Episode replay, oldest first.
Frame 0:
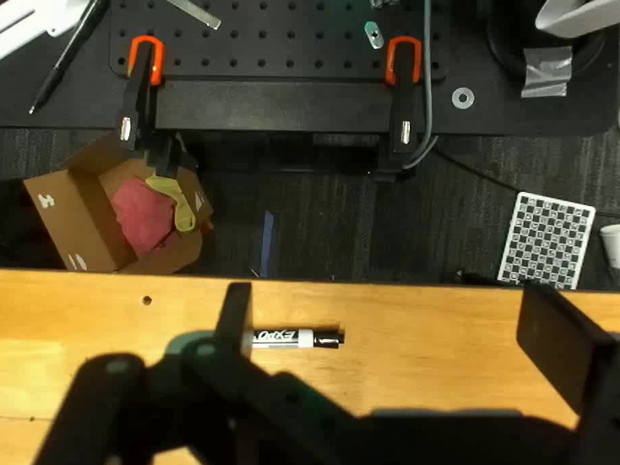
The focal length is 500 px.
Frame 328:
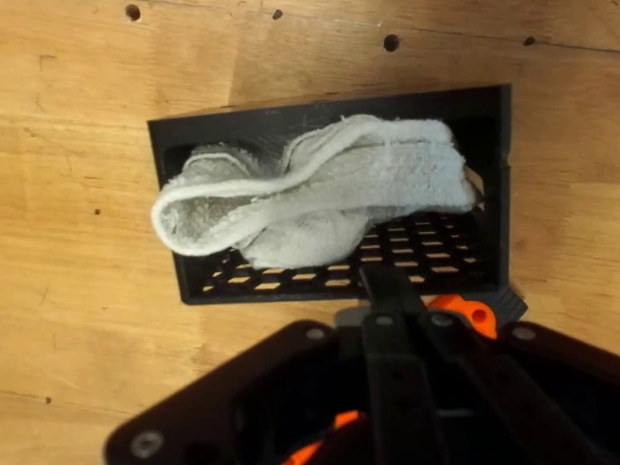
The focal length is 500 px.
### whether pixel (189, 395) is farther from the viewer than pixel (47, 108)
no

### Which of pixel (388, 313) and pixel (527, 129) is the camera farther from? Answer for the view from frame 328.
I think pixel (527, 129).

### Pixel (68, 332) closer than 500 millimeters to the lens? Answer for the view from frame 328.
yes

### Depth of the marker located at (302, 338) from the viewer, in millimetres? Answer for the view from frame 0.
The marker located at (302, 338) sits about 454 millimeters away.

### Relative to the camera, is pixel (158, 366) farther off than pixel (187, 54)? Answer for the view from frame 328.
yes

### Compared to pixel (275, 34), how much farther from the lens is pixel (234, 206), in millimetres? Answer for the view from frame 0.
Depth difference is 875 millimeters.

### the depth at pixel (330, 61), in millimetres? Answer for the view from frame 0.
442 millimeters.

